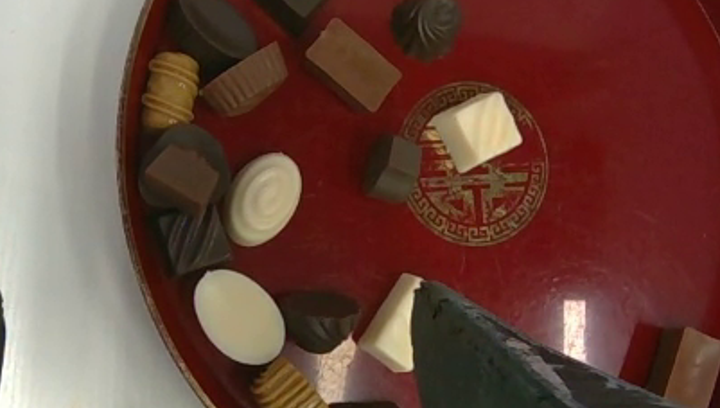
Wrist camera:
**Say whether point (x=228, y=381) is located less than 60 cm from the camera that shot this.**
Yes

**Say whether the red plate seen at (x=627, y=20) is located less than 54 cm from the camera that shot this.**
Yes

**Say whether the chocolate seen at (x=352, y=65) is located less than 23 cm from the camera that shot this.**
No

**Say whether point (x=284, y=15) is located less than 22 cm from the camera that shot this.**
No

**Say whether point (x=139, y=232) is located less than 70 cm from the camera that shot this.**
Yes

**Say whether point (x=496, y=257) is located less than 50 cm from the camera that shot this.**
Yes

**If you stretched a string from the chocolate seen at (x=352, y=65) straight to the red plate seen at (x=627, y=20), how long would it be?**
14.1 cm

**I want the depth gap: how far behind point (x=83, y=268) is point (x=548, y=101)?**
7.3 cm

